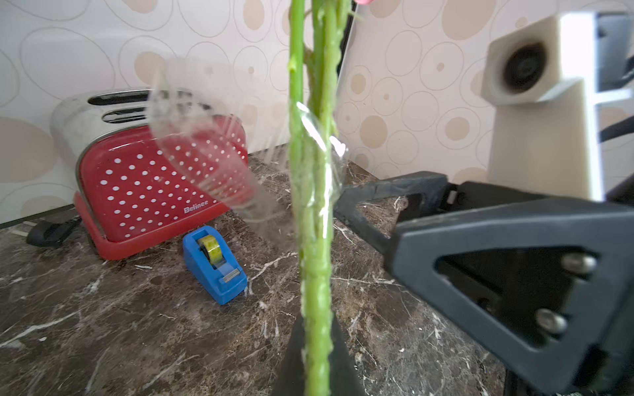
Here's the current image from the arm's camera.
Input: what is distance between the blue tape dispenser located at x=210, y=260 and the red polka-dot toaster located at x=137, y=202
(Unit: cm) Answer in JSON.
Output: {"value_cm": 13.1}
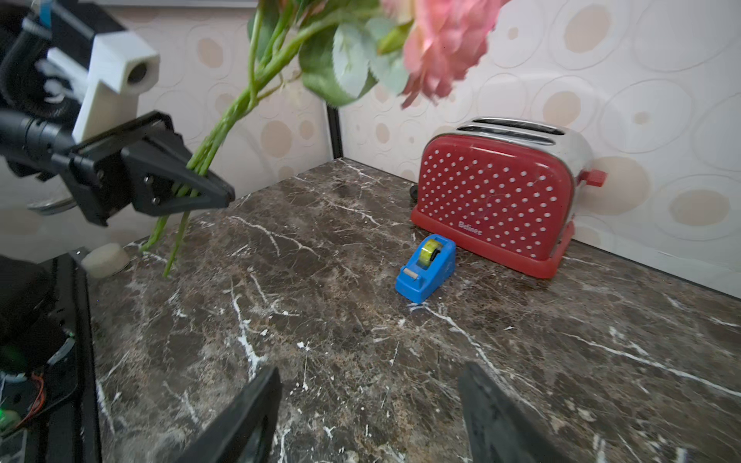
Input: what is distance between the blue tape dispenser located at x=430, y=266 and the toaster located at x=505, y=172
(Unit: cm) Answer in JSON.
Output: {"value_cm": 17.4}
